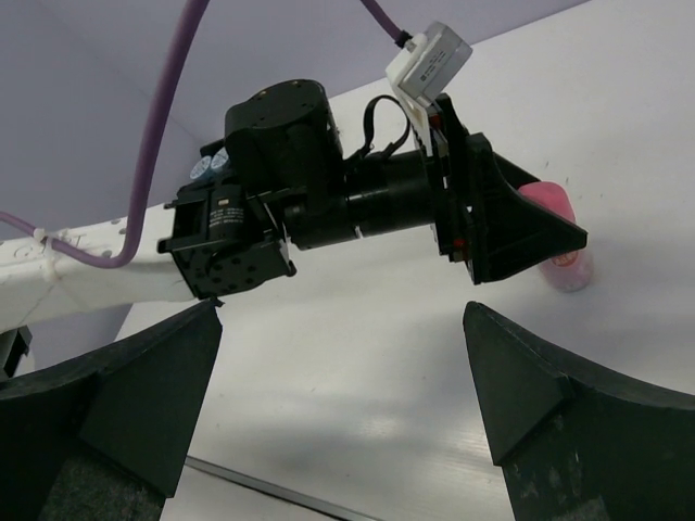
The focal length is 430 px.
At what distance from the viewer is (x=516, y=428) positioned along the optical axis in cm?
10.0

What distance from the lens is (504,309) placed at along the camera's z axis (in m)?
0.43

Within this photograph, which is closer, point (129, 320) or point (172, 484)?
point (172, 484)

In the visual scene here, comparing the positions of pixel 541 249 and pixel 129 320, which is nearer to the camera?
pixel 541 249

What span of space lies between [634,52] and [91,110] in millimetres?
991

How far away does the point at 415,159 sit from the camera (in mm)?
291

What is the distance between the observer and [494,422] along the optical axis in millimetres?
116

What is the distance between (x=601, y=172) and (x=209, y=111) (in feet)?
2.85

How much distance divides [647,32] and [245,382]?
68.1 centimetres

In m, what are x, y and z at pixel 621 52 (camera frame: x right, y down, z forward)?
(0.329, -0.254, 0.522)

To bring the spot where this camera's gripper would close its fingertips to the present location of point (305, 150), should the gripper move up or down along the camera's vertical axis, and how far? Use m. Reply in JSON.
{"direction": "up", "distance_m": 0.082}

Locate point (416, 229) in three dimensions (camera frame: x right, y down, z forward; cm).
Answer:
(7.8, -3.6, 55.6)

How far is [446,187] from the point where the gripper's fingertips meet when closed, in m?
0.16

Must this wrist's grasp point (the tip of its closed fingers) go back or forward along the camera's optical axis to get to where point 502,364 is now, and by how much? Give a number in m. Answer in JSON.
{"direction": "back", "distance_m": 0.040}

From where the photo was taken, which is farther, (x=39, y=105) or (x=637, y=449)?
(x=39, y=105)

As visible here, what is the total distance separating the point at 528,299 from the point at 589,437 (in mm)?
382

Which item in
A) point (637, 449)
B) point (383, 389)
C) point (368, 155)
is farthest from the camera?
point (383, 389)

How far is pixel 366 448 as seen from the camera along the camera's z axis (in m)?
0.44

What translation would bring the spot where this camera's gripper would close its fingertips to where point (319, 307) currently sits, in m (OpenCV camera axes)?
(-0.045, 0.049, 0.432)

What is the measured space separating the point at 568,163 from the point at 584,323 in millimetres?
197

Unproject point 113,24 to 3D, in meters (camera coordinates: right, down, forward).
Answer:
(-0.496, -0.475, 0.858)

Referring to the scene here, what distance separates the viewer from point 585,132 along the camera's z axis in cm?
49.0

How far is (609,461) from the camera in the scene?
0.06 metres

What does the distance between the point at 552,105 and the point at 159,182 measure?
0.87 meters

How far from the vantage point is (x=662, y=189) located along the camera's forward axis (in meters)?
0.41

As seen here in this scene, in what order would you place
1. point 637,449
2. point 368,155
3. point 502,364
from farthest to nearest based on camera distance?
point 368,155, point 502,364, point 637,449

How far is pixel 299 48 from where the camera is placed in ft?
2.62
